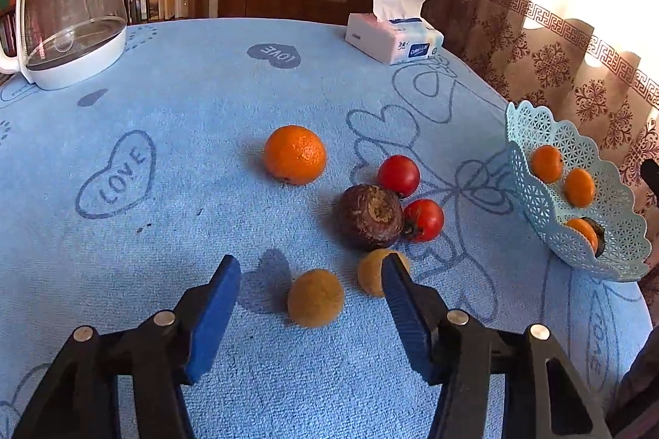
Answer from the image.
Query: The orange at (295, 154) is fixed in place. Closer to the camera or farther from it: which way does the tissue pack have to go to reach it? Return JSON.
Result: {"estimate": "closer"}
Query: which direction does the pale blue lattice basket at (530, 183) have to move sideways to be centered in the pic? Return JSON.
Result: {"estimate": "left"}
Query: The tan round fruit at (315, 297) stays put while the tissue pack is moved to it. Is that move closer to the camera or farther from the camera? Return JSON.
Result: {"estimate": "closer"}
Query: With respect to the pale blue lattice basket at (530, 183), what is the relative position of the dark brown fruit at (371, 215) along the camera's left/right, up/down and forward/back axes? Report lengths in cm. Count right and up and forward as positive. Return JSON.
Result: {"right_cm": -12.0, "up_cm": -1.8, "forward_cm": -0.5}
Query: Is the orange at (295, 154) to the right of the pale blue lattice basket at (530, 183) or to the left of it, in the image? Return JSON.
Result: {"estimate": "left"}
